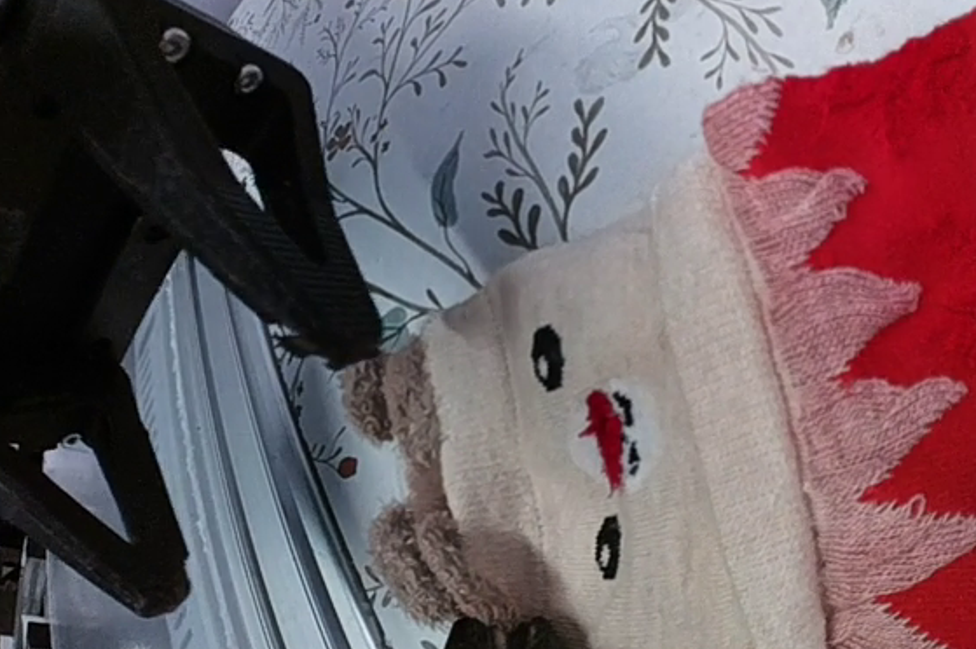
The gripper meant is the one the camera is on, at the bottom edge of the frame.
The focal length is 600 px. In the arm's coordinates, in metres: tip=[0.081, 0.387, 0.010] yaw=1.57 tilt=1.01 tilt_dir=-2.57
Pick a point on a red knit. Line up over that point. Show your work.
Red knit: at (941, 122)
Going straight down, the gripper lands at: (531, 635)
Gap right in the image ~ 0.083 m
Gap up in the image ~ 0.064 m
Image right, in the arm's axes = (cos(yaw), sin(yaw)) = (cos(1.57), sin(1.57)) = (0.001, 1.000)
Image up, in the arm's axes = (-sin(yaw), cos(yaw)) = (-1.000, 0.001)
Move = gap right * image right + gap up * image up = 0.083 * (0.001, 1.000) + 0.064 * (-1.000, 0.001) = (-0.064, 0.083) m
New position = tip + move = (0.081, 0.387) + (-0.064, 0.083) = (0.017, 0.470) m
Length of the move = sqrt((-0.064)**2 + 0.083**2) = 0.105 m
Lined up before the move (within 0.02 m)? 0.105 >= 0.02, so no
